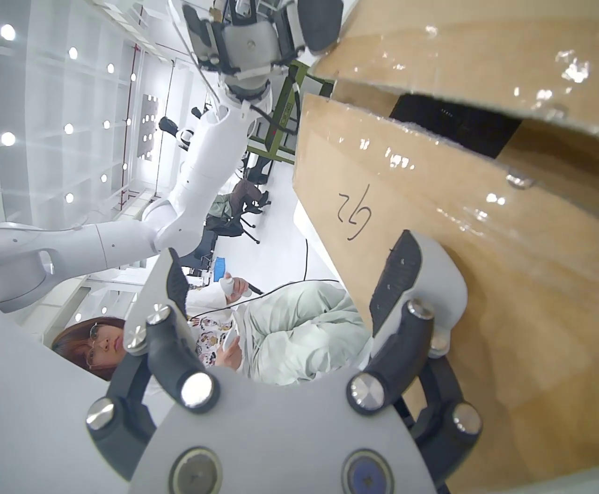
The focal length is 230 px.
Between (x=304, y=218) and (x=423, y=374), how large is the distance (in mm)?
576

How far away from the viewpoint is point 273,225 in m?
2.688

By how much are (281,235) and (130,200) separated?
5757 mm

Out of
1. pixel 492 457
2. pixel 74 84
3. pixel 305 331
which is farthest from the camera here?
pixel 74 84

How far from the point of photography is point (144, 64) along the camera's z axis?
209.51 inches

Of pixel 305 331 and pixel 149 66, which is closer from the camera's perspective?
pixel 305 331

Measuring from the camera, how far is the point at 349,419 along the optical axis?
0.164 feet

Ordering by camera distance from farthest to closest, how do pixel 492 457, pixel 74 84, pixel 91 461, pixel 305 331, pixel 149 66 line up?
pixel 149 66, pixel 74 84, pixel 305 331, pixel 91 461, pixel 492 457

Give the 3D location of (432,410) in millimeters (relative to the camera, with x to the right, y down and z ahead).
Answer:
(44, 53, 63)

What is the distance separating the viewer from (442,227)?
0.095 meters

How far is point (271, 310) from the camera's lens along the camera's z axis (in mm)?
859

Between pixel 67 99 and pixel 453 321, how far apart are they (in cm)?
643.1

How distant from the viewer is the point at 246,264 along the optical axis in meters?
3.328

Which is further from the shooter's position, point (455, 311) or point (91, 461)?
point (91, 461)

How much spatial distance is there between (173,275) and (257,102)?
0.294m

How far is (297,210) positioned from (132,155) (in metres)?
7.126

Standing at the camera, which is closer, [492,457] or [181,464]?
[181,464]

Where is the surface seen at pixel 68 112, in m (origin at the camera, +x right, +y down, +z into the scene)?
(-4.352, -2.453, 4.066)

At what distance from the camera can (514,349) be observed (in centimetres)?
6.6

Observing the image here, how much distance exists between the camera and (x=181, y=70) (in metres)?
5.385

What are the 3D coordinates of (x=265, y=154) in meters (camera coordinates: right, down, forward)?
(-0.201, -0.668, 1.809)

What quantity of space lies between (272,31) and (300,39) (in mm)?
36

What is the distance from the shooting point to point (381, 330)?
3.16 inches
